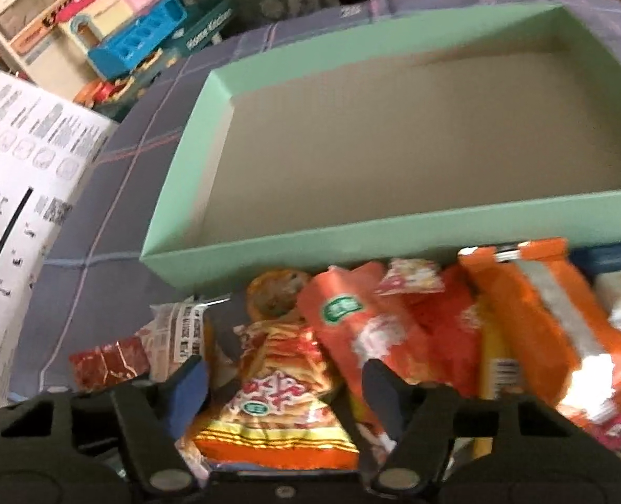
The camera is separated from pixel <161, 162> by 407 millimeters.
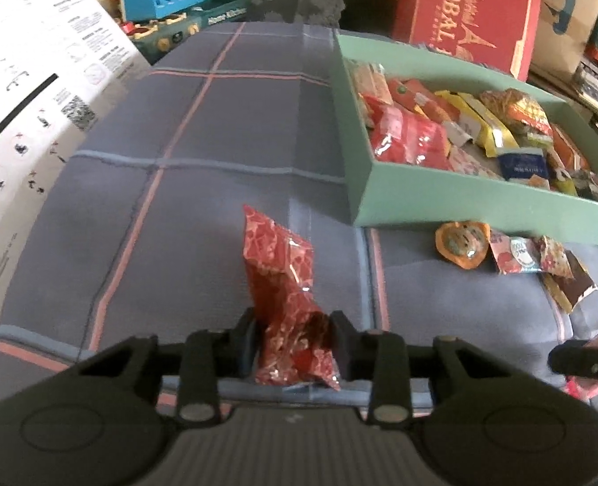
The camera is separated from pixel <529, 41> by 511 millimeters.
